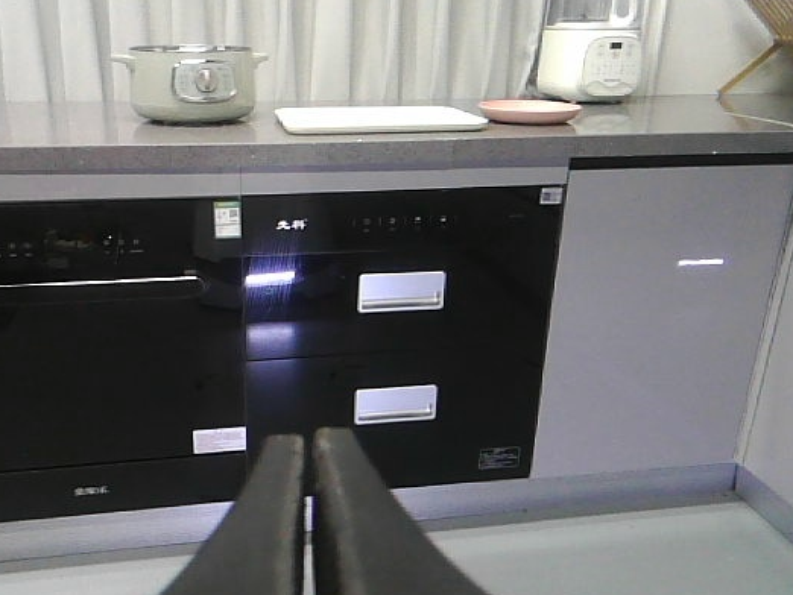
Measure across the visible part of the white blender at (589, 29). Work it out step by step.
Actual span ≈ 20.7 cm
Opposite edges: (544, 27), (639, 32)
Span in the image = √((639 − 544)² + (32 − 27)²) = 95 px
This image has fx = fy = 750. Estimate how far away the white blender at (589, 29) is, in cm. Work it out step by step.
Depth = focal length × actual span / span in the image = 750 × 20.7 / 95 = 163.4 cm
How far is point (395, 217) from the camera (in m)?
1.326
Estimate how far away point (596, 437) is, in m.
1.558
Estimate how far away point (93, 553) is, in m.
1.474
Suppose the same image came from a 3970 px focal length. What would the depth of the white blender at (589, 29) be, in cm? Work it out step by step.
Depth = focal length × actual span / span in the image = 3970 × 20.7 / 95 = 865.0 cm
